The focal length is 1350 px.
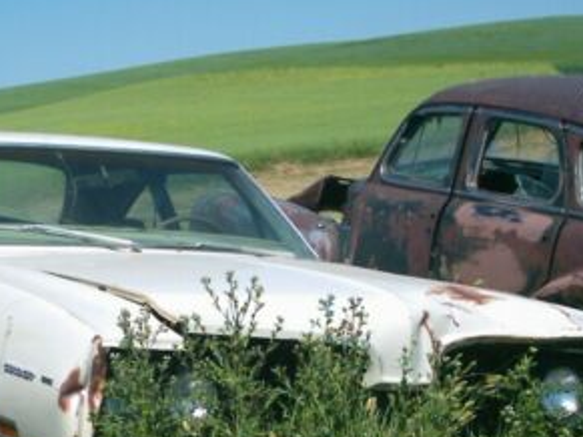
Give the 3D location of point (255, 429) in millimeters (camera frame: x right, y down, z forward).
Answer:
(-96, 562, 3568)

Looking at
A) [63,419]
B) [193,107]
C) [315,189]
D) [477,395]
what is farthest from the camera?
[193,107]

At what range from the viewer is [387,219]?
7.31 m

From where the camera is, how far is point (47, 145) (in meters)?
5.39

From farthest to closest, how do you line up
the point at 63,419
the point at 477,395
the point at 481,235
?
the point at 481,235 → the point at 477,395 → the point at 63,419

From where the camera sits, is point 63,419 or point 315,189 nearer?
point 63,419

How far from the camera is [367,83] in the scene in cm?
3965

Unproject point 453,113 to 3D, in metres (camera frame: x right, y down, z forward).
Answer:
(0.88, -0.57, 7.45)

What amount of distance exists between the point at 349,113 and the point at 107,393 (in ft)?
93.3

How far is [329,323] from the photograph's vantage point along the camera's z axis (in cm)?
391

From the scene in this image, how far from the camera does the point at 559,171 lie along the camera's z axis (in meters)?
6.56

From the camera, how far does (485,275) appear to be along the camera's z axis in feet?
21.5

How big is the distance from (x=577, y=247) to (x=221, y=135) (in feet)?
79.4

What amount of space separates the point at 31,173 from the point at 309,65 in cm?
4228

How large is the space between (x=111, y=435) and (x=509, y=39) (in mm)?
49433

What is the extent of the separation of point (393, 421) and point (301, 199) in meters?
5.14

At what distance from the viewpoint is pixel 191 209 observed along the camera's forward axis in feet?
18.2

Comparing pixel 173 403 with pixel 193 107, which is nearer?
pixel 173 403

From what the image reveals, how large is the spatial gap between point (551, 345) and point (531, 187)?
8.43 ft

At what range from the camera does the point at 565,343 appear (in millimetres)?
4305

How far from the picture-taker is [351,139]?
2542 cm

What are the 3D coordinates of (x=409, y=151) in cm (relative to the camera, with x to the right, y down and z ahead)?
(66, -38, 765)

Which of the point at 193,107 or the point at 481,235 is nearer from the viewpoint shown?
the point at 481,235
